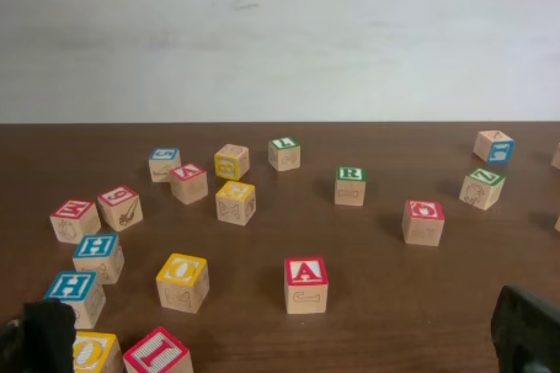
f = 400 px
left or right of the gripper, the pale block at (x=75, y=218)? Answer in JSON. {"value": "left"}
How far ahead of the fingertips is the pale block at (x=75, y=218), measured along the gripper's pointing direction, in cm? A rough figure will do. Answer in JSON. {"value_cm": 24}
